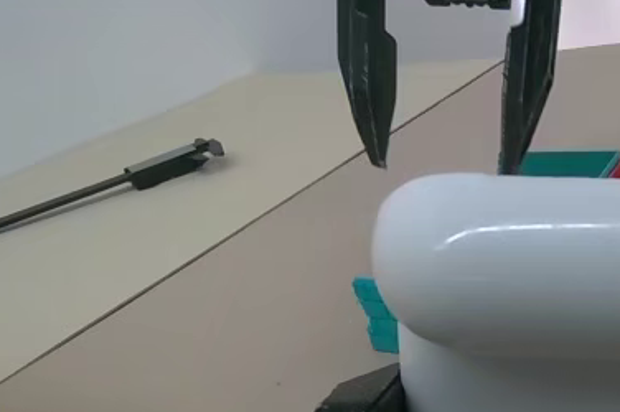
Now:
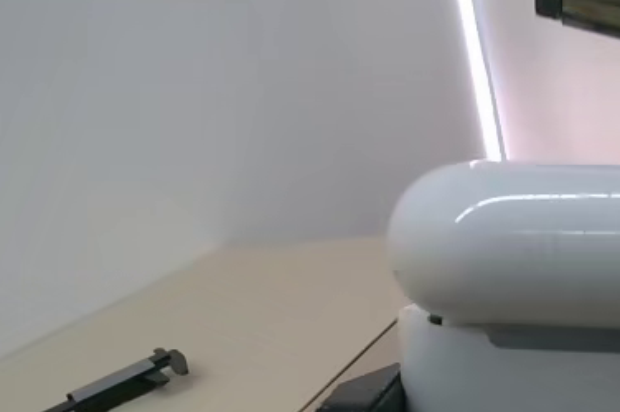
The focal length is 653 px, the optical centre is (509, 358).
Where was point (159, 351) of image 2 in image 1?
[199, 140]
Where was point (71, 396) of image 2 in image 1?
[127, 169]
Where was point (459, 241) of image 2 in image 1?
moved
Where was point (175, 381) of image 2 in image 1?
[213, 161]
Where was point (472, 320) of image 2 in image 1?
moved
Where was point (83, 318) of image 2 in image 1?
[132, 126]
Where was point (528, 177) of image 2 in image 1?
moved
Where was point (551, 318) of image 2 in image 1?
moved
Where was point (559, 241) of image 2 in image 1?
moved
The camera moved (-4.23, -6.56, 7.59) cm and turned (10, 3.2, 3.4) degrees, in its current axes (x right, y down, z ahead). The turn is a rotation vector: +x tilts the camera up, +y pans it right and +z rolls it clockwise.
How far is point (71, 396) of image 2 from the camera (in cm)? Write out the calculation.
Match in image 1: (127, 169)
Lens distortion: too large to triangulate
Estimated depth ≈ 42.0 cm
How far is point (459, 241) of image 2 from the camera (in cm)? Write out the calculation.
Match in image 1: it moved, so can't triangulate
Estimated depth ≈ 7.3 cm
